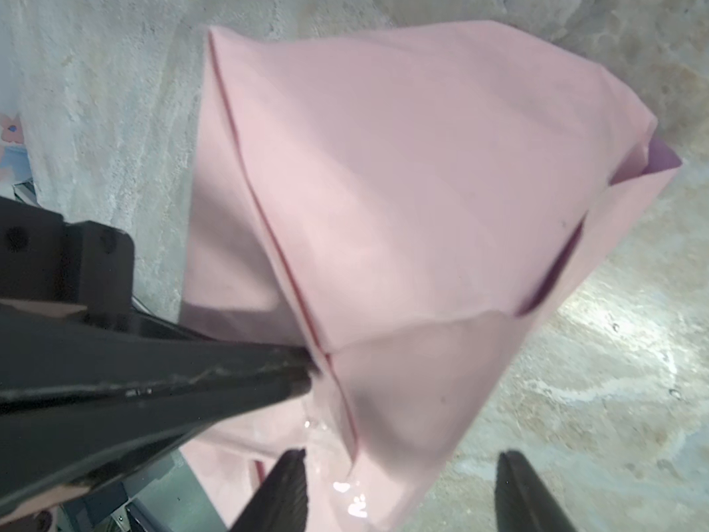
distance camera point [618, 322]
(in mm) -> About 183mm.
In terms of distance from the camera, by what margin does point [35, 6] exceed point [189, 101] (mm)? -> About 105mm.
Q: distance between point [35, 6] and point [106, 183] (mm)? -> About 165mm.
Less than 200mm from the camera: is that where point [106, 183] is? -> No.
Point [219, 449] and point [42, 36]: how much farther off is the second one (mm)? -> About 304mm.
How far into the scene is point [337, 307], counting from the camera (mm)? -> About 91mm.
What's the spatial distance between point [219, 449] and point [189, 101] (mm)? -> About 259mm.
